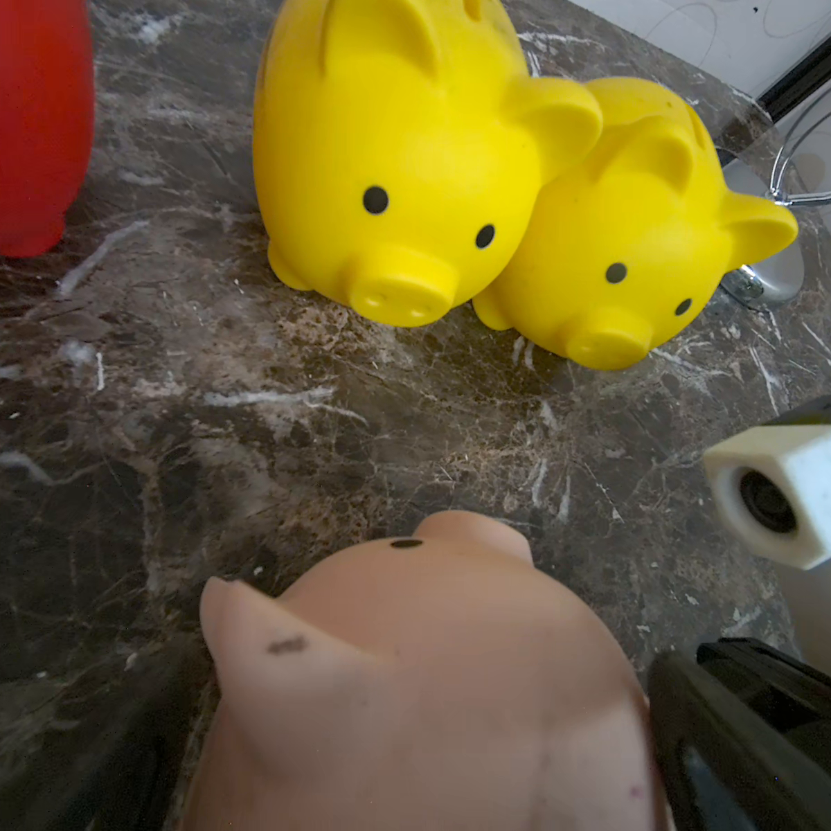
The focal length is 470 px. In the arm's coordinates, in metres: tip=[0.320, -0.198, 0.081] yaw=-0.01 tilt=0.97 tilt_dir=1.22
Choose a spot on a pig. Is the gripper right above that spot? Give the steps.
Pig: at (410, 136)
Going straight down, the gripper lands at: (416, 677)
Error right in the picture ≈ -0.011 m
Error up in the picture ≈ 0.122 m
Picture right, in the arm's axes = (cos(yaw), sin(yaw)) = (cos(-0.01), sin(-0.01)) = (1.000, -0.010)
Picture up, in the arm's axes = (-sin(yaw), cos(yaw)) = (0.010, 1.000)
Move = error right × picture right + error up × picture up = -0.011 × (1.000, -0.010) + 0.122 × (0.010, 1.000) = (-0.010, 0.122) m
Goal = tip + move = (0.320, -0.198) + (-0.010, 0.122) = (0.310, -0.076) m
Length of the move = √((-0.010)² + 0.122²) = 0.122 m
Lined up (within 0.02 m)? 0.122 ≥ 0.02, so no
